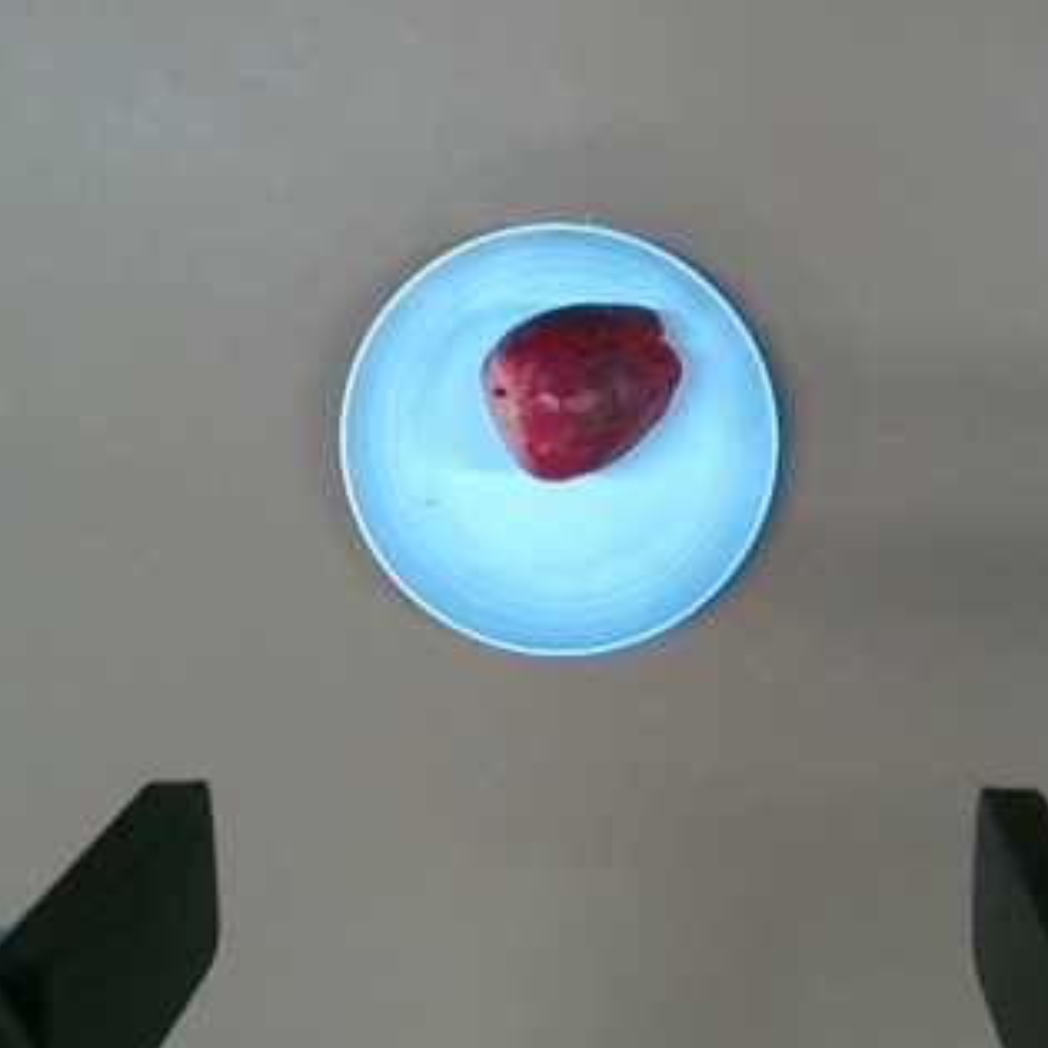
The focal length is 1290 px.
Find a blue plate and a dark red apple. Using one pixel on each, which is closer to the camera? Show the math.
Blue plate: at (587, 563), depth ≈ 60.8 cm
Dark red apple: at (580, 380), depth ≈ 52.1 cm
Comparison: 52.1 < 60.8
Answer: dark red apple
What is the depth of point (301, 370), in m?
0.603
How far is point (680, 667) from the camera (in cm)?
62.4
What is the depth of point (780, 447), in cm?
61.1
